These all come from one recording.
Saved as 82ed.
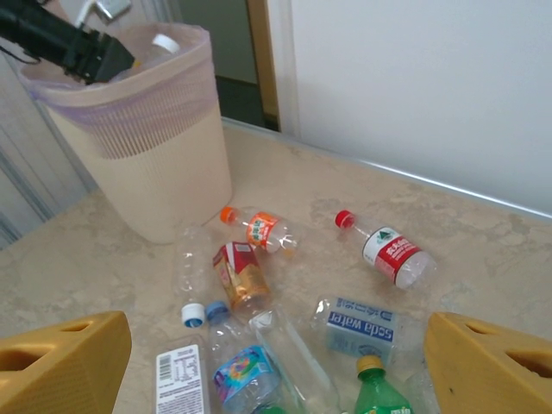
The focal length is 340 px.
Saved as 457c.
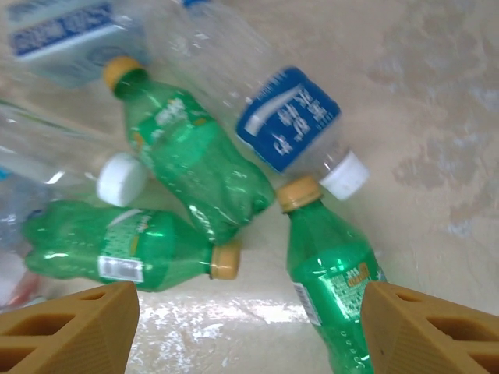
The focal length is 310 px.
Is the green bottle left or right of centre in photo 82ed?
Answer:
right
